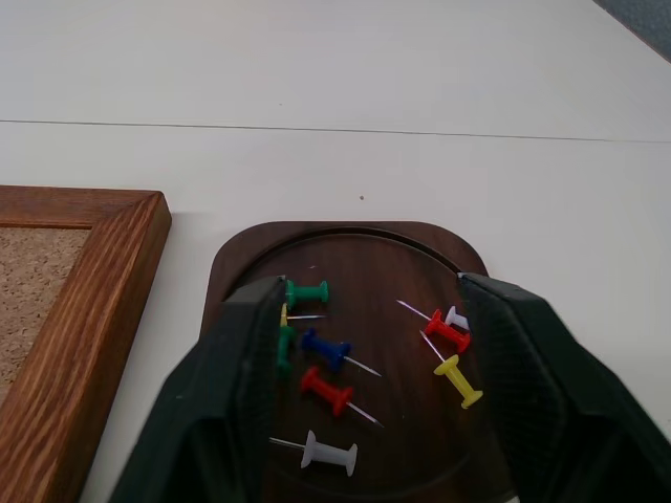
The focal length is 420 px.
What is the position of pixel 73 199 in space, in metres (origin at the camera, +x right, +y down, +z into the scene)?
(-0.092, -0.019, 0.147)

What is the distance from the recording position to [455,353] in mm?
131

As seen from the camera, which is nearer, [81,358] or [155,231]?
[81,358]

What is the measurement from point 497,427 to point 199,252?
0.382 ft

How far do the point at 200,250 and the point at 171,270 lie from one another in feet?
0.044

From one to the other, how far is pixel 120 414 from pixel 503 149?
0.667ft

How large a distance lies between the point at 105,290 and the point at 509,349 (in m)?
0.111

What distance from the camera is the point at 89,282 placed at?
0.410 ft

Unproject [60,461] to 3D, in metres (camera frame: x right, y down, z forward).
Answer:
(-0.061, 0.048, 0.093)

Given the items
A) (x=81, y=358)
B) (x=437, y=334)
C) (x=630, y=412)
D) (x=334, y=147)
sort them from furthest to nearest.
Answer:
(x=334, y=147) → (x=437, y=334) → (x=81, y=358) → (x=630, y=412)

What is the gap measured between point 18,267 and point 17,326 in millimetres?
23

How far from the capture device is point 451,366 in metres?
0.121

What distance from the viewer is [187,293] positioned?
0.466 ft

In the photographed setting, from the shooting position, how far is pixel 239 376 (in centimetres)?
6.3

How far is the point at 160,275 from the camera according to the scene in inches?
5.75

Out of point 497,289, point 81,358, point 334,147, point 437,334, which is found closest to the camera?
point 497,289

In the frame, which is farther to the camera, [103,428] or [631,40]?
[631,40]

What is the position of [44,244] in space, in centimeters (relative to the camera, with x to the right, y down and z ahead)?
(-9.5, -0.3, 13.6)

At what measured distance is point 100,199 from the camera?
5.84 inches

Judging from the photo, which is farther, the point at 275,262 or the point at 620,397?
the point at 275,262

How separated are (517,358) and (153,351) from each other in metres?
0.104

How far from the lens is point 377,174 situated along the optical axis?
7.61 inches

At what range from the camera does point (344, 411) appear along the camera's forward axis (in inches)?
4.66
